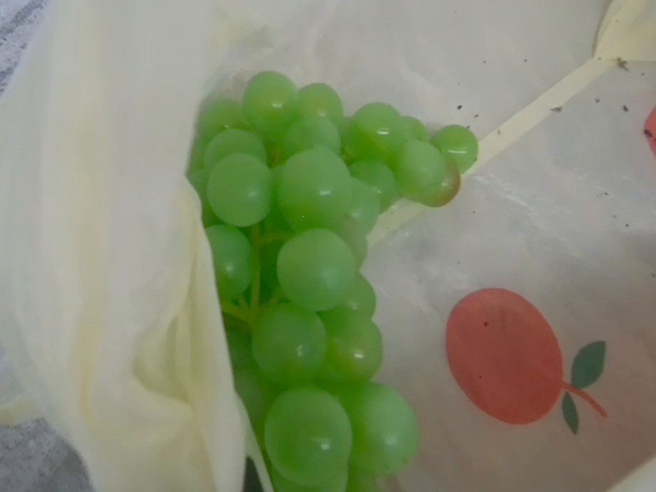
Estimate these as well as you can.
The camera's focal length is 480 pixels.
[INFO] camera depth of the spot at pixel (547,389): 0.19 m.
[INFO] farther from viewpoint the spot at pixel (400,360) vs the spot at pixel (638,25): The spot at pixel (638,25).
[INFO] viewer distance to the spot at pixel (509,303): 0.20 m.
[INFO] Euclidean the spot at pixel (480,71)–the spot at pixel (509,303): 0.10 m.
[INFO] 3D dist the spot at pixel (547,389) to the spot at pixel (400,360): 0.05 m.
[INFO] camera depth of the spot at pixel (512,279): 0.20 m.
